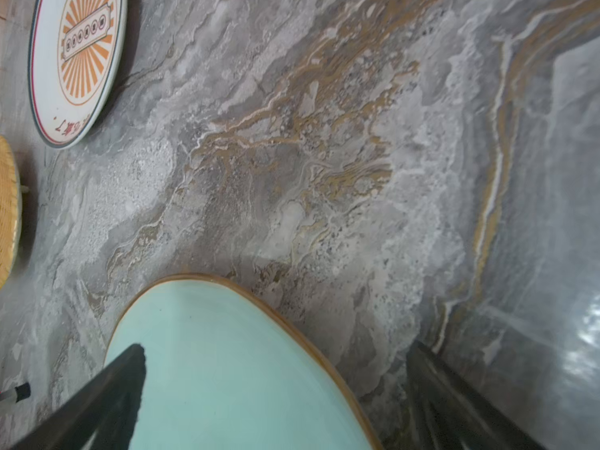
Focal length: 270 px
How far apart sideways are the gripper tips and the white sunburst plate at <78, 22>, and in what direction?
Answer:
Left by 0.176 meters
Along the hand's own axes, what displacement gets it to the pale green plate at <241, 385>?
Answer:
Left by 0.015 meters, then down by 0.046 meters, then forward by 0.019 meters
How far above or below the gripper's pointing line does the white sunburst plate at <78, 22> sit in the in-hand camera?
Answer:
Up by 0.117 meters
